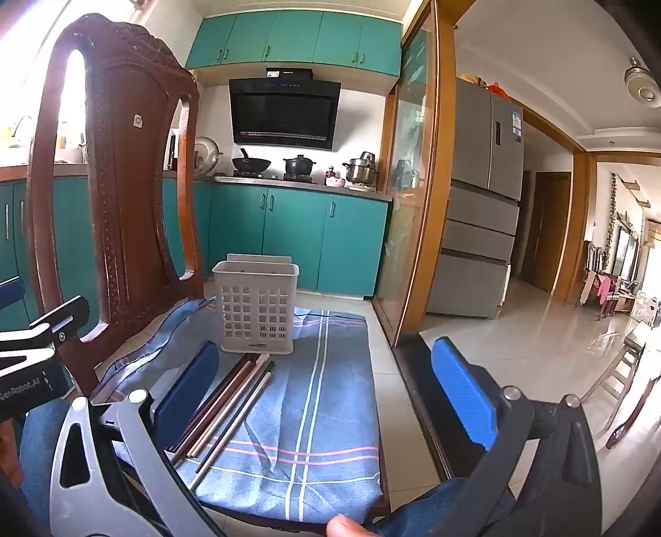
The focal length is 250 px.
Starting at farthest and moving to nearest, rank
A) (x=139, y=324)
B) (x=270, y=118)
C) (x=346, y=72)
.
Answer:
1. (x=270, y=118)
2. (x=346, y=72)
3. (x=139, y=324)

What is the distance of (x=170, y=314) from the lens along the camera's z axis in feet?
1.52

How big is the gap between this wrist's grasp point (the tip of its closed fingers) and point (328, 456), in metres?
0.21

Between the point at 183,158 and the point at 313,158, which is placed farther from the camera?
the point at 313,158

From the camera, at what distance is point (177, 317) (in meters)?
0.47

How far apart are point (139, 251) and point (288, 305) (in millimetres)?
280

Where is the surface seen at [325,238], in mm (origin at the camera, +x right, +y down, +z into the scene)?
(-8, -208, 1781)

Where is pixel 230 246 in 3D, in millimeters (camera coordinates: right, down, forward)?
(-710, -158, 1783)

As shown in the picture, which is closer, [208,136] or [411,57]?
[411,57]

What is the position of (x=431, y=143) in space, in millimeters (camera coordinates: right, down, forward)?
(502, -598, 1041)

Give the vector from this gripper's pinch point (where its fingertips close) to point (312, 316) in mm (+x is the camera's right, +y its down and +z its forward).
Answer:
(-34, 74, 447)

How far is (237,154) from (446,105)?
1761 mm

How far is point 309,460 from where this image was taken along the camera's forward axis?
0.756 ft

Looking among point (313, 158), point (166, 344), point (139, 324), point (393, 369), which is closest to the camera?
point (139, 324)

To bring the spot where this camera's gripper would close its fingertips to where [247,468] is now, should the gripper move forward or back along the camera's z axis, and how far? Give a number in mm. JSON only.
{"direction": "forward", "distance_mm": 75}

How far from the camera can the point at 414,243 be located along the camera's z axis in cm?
122.8

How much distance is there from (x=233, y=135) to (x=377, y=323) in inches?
77.15

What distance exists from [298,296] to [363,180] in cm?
107.6

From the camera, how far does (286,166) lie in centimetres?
188.4

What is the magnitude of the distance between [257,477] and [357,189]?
1.73 meters

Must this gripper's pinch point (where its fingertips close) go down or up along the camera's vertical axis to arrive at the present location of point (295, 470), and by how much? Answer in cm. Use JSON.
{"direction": "down", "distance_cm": 18.8}

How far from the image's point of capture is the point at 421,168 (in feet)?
3.94

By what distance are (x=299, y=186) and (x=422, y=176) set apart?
84.0 centimetres

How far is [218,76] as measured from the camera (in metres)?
1.66

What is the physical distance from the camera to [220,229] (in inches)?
68.60

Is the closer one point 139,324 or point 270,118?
point 139,324

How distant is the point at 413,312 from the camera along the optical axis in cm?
143.8
